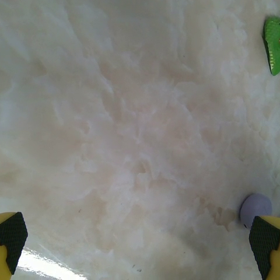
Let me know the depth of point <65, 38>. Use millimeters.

roughly 169 mm

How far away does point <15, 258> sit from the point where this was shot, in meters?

roughly 0.087 m

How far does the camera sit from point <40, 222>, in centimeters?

roughly 18.0 cm

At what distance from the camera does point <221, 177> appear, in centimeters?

roughly 27.7 cm

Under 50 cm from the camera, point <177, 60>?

yes

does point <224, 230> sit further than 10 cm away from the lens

yes

